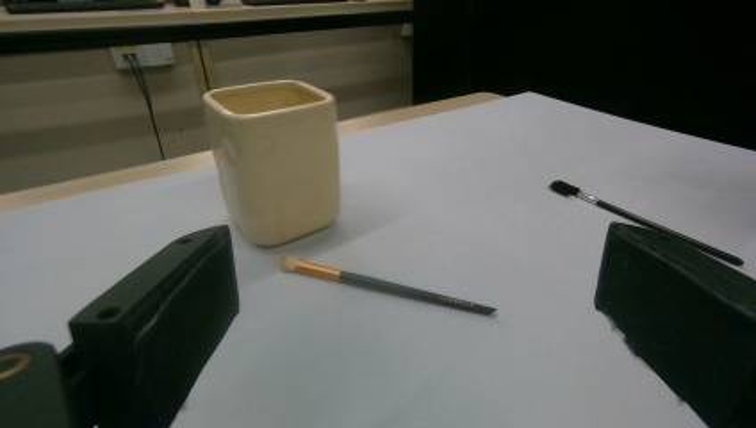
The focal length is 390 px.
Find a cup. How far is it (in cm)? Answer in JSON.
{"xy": [275, 164], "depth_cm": 27.2}
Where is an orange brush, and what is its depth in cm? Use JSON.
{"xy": [384, 284], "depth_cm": 27.1}
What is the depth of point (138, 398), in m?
0.057
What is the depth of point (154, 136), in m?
1.341
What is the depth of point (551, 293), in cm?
27.1
